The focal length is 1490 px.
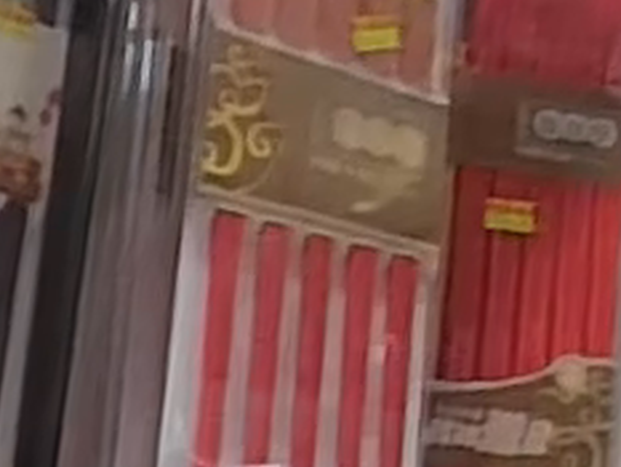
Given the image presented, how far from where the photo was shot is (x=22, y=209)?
1.697ft

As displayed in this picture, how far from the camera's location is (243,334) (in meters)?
0.505

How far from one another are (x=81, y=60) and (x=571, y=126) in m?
0.209

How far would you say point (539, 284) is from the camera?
0.620m

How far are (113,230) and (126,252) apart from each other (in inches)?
0.57

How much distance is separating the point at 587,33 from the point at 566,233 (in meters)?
0.092

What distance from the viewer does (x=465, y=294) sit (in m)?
0.609

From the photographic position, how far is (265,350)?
1.674ft

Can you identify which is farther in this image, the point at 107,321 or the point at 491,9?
the point at 491,9

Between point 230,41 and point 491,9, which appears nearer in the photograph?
point 230,41

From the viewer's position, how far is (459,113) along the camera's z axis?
24.44 inches

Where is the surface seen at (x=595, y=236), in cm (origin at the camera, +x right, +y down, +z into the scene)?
(11.8, 0.1, 62.7)

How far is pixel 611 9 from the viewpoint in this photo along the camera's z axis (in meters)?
0.658

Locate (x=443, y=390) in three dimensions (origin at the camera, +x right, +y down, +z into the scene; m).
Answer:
(0.053, 0.063, 0.603)

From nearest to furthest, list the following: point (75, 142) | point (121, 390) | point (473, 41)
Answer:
point (121, 390), point (75, 142), point (473, 41)

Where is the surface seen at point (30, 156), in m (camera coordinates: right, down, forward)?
(-0.098, -0.027, 0.518)

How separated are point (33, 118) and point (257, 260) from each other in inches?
3.71

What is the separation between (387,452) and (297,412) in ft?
0.143

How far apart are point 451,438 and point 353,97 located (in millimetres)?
149

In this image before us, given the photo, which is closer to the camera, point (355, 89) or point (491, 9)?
point (355, 89)

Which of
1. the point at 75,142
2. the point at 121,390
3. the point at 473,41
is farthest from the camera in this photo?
the point at 473,41

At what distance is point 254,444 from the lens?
504mm

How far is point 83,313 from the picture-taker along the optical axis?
20.85 inches
